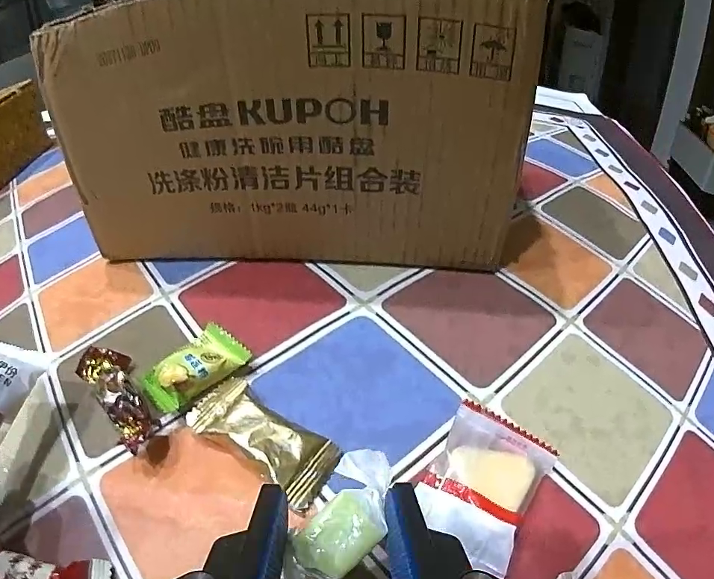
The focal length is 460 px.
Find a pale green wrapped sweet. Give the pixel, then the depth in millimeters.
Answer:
(338, 531), 104 millimeters

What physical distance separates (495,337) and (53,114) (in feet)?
0.795

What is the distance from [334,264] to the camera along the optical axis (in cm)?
24.6

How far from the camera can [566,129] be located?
43.7cm

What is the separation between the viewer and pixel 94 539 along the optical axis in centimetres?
13.0

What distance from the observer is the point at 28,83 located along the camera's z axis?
39.2cm

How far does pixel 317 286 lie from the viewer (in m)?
0.233

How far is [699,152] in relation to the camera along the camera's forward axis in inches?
64.88

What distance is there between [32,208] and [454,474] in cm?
39.2

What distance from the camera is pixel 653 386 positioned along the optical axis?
185mm

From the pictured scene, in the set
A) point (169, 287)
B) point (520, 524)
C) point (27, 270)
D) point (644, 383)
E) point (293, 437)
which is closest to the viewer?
point (520, 524)

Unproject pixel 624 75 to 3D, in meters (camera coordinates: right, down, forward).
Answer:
(1.800, -1.547, 2.529)

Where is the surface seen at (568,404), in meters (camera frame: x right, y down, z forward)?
(0.091, 0.046, 0.178)

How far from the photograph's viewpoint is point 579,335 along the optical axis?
8.23 inches

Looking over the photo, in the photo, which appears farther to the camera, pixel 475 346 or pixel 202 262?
pixel 202 262

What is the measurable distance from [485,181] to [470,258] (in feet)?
0.153

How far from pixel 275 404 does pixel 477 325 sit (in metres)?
0.101

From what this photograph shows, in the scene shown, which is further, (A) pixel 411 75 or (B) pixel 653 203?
(B) pixel 653 203

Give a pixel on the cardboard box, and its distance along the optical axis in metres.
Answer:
(292, 136), 0.194 metres
